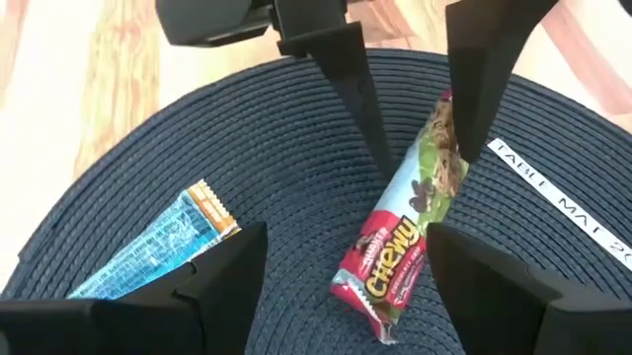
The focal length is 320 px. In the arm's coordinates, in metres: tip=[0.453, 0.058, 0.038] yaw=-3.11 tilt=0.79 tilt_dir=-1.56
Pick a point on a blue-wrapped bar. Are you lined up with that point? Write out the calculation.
Blue-wrapped bar: at (148, 246)
Going straight down, the gripper lands at: (336, 260)
Offset right in the picture: about -0.091 m
Offset up in the picture: about 0.006 m
Picture right, in the arm's axes = (cos(yaw), sin(yaw)) = (cos(-3.11), sin(-3.11)) = (-1.000, -0.032)
Picture up, in the arm's axes = (-sin(yaw), cos(yaw)) = (0.032, -1.000)
Move = offset right * picture right + offset up * picture up = -0.091 * (-1.000, -0.032) + 0.006 * (0.032, -1.000) = (0.091, -0.003) m
Goal = tip + move = (0.453, 0.058) + (0.091, -0.003) = (0.544, 0.055) m
Length of the move = sqrt(0.091^2 + (-0.003)^2) = 0.091 m
Lined up (within 0.02 m)? 0.091 >= 0.02, so no
